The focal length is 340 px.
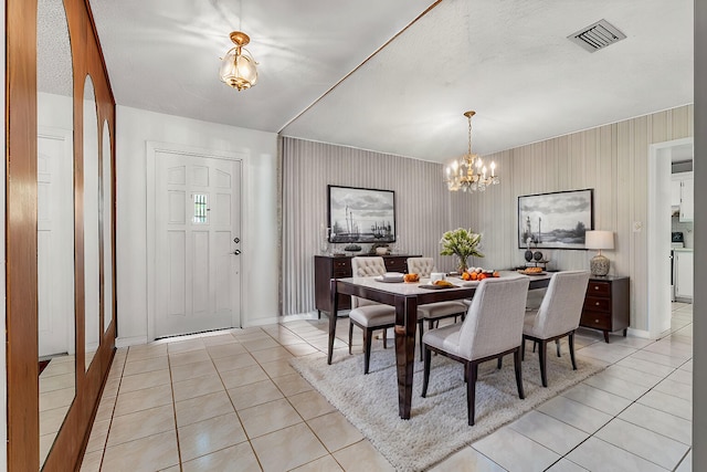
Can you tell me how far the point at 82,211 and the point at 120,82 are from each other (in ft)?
6.07

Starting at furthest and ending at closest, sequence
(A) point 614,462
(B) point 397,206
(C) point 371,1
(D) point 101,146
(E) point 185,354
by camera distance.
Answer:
(B) point 397,206 → (E) point 185,354 → (D) point 101,146 → (C) point 371,1 → (A) point 614,462

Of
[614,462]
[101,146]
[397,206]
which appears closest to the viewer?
[614,462]

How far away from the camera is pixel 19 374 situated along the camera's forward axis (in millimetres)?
993

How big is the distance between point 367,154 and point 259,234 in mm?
2183

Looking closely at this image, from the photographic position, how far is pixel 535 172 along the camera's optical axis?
494cm

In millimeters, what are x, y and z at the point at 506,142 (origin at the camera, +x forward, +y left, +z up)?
(4957, -2258, 1386)

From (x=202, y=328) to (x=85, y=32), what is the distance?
321 cm

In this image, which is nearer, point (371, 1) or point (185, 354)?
point (371, 1)

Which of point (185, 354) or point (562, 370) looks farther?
point (185, 354)

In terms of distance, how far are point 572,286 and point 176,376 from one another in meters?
3.33

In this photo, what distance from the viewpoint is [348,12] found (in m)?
2.15

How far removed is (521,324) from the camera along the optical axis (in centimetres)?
233

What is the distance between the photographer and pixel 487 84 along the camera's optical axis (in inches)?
122

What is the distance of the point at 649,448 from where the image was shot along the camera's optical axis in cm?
185

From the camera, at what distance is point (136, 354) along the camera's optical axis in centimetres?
338

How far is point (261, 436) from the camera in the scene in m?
1.98

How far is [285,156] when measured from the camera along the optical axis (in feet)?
15.3

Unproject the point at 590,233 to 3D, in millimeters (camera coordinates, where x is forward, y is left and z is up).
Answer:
(4109, -2899, 27)

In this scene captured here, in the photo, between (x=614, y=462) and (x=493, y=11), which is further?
(x=493, y=11)

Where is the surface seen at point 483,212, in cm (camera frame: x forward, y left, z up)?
(577, -223, 40)

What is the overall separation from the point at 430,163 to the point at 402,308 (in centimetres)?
438

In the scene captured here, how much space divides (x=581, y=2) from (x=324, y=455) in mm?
3051
